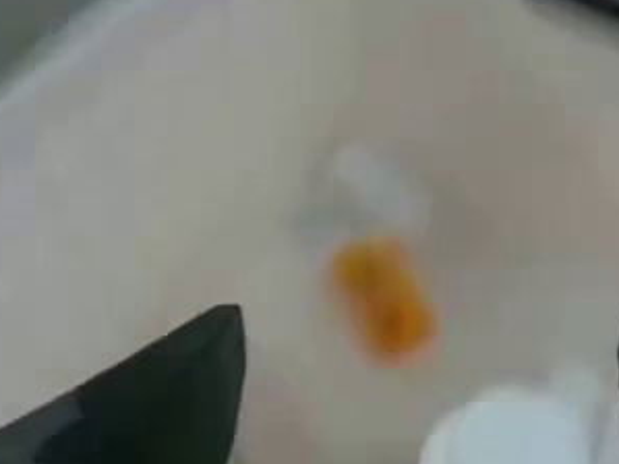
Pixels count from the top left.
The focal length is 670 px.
depth to the white bottle @ (x=504, y=458) (cm): 24
the orange bottle @ (x=384, y=295) to the white bottle @ (x=504, y=458) dist (cm): 17
breadth of the orange bottle @ (x=384, y=295) (cm): 5
length of the orange bottle @ (x=384, y=295) (cm): 8
